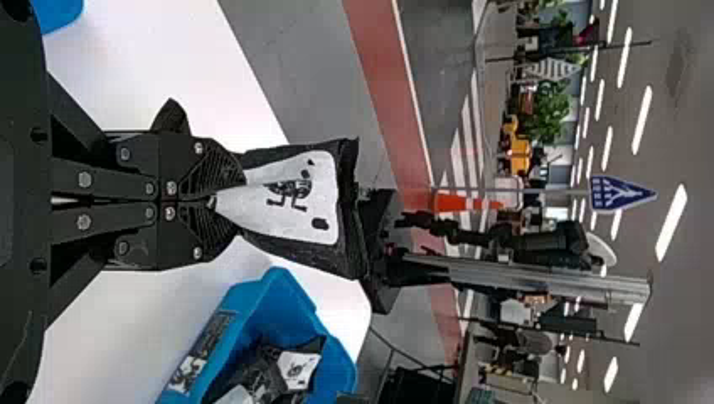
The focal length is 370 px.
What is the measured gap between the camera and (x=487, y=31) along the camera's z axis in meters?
7.389

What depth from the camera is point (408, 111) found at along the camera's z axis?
3374 millimetres

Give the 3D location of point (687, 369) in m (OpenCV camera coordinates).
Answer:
(3.752, 1.922, 4.113)

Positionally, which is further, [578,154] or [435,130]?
[578,154]

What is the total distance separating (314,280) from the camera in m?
0.629

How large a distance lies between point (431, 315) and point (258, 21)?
3.699m

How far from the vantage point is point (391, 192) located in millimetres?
2138

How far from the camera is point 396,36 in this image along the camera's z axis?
307.5 centimetres

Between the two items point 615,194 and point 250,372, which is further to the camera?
point 615,194

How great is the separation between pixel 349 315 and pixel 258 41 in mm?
1311

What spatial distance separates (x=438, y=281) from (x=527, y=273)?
0.478 metres

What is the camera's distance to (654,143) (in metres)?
5.530

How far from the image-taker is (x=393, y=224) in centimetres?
209.6

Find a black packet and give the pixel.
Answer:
[290,197]

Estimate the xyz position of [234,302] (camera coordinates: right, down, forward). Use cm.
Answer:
(-14.2, 11.8, 42.1)

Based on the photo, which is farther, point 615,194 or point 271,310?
point 615,194

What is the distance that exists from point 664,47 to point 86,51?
7.262 meters

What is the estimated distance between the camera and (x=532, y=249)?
67.48 inches
